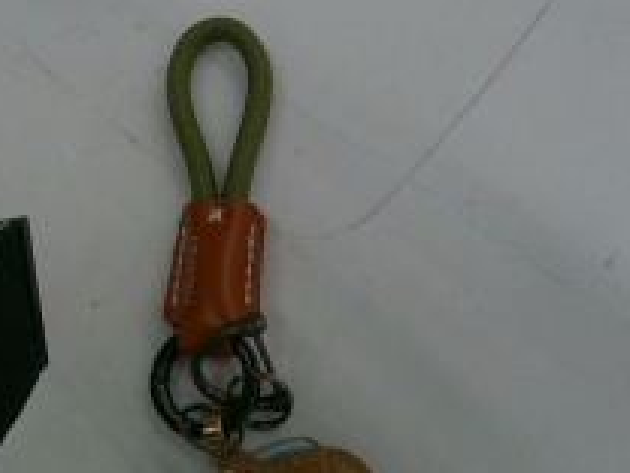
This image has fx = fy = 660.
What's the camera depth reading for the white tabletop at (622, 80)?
7.6 inches
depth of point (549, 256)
6.8 inches
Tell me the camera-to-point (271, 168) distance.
7.3 inches
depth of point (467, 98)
7.6 inches
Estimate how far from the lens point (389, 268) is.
6.8 inches
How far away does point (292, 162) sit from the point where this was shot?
7.4 inches
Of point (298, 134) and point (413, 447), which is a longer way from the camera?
Point (298, 134)
